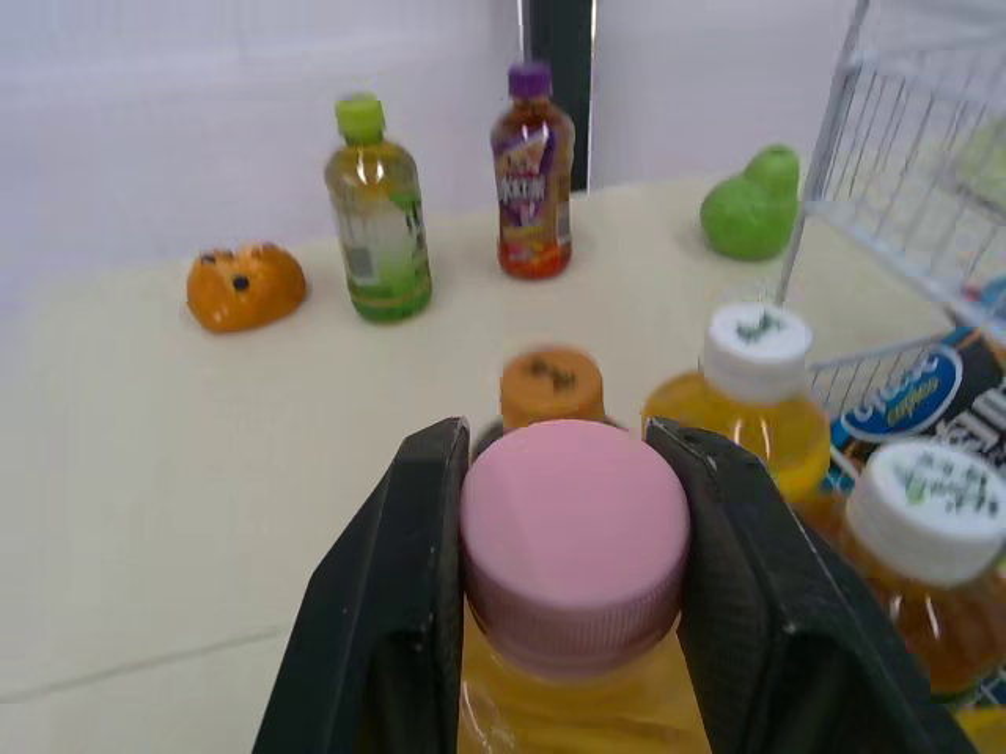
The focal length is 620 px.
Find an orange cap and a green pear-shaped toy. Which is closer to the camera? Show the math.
Orange cap: pixel (550, 384), depth: about 17.4 cm
Green pear-shaped toy: pixel (748, 212), depth: about 48.6 cm
Comparison: 17.4 < 48.6
Closer to the camera: orange cap
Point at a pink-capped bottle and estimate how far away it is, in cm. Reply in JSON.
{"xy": [574, 511], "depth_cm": 7.8}
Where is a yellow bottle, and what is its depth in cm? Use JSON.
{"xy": [745, 396], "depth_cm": 18.5}
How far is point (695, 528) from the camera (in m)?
0.077
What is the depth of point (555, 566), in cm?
7.3
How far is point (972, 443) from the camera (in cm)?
23.7
